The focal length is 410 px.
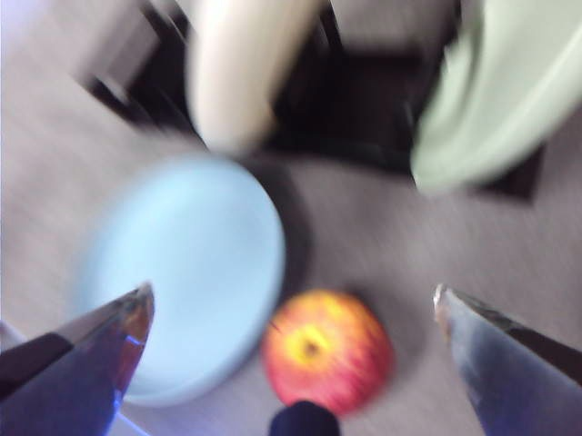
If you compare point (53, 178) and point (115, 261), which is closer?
point (115, 261)

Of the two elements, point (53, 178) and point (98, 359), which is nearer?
point (98, 359)

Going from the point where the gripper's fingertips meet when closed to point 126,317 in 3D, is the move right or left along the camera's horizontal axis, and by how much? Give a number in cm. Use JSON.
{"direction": "left", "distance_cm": 3.9}

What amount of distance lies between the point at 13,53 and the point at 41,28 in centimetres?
5.9

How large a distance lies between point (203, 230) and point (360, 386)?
196mm

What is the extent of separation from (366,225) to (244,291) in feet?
0.350

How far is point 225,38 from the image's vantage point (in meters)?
0.215

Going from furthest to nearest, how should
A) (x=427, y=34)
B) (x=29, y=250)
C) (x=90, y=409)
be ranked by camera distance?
(x=29, y=250) > (x=427, y=34) > (x=90, y=409)

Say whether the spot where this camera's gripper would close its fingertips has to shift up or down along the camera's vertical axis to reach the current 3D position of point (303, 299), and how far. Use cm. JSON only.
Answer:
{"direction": "down", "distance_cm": 2.3}

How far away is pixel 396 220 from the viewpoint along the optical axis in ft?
0.983

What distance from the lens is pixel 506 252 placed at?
0.865 ft

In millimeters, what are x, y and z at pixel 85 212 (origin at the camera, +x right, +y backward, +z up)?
(-221, -426, 5)

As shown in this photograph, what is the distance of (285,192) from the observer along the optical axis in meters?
0.347

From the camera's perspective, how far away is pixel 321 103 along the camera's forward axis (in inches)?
14.32

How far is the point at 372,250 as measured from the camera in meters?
0.298

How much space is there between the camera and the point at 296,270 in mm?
315

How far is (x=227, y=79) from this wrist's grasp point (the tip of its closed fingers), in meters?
0.146

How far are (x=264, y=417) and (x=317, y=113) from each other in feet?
0.806

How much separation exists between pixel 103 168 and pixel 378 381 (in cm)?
36.7

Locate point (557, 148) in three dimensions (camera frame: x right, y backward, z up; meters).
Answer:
(0.175, -0.278, 0.046)

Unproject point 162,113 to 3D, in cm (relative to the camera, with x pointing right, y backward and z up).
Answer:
(-13.6, -41.3, 10.3)

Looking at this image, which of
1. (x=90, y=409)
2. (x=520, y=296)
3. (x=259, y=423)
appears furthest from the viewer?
(x=259, y=423)

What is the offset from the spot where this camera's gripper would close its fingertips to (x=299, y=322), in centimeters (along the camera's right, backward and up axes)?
(0.1, -10.1, -3.5)

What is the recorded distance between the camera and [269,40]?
24.1cm

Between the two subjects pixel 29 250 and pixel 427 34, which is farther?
pixel 29 250

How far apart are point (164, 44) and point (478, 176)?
350 mm

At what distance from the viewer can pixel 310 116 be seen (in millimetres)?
360
